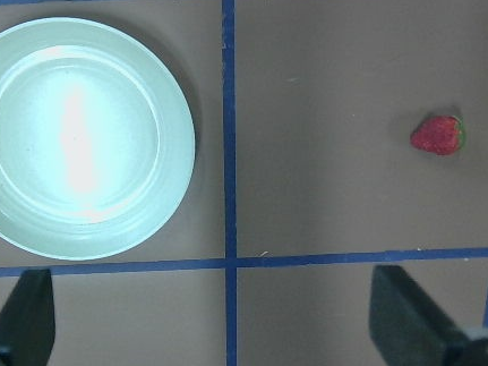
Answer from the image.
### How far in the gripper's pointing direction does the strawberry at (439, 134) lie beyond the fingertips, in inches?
10.3 in forward.

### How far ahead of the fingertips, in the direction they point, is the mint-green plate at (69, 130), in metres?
Something like 0.271 m.

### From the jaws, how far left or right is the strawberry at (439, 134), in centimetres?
Around 19.0 cm to the right.

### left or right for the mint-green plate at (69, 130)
It's left for the mint-green plate at (69, 130).

